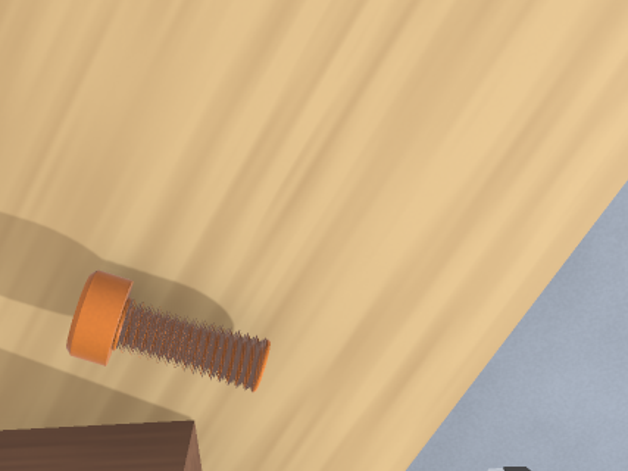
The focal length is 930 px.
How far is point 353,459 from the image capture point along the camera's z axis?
21.6 centimetres

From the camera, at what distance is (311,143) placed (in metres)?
0.19

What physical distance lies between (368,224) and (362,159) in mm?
14

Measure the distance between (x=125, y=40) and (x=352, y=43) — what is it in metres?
0.04

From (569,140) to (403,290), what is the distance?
0.149 ft

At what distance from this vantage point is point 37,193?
7.51 inches

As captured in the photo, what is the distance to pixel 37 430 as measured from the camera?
21.2cm

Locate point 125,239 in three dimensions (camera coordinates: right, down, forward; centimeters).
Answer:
(-4.0, 0.1, 19.5)

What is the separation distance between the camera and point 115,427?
0.691 ft

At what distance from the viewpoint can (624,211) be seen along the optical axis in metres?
0.19

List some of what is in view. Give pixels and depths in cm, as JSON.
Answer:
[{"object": "bolt", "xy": [162, 336], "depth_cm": 18.9}]

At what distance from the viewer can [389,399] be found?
209 mm

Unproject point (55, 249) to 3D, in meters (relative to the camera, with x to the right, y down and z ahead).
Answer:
(-0.055, 0.003, 0.196)

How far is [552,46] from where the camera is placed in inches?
7.04
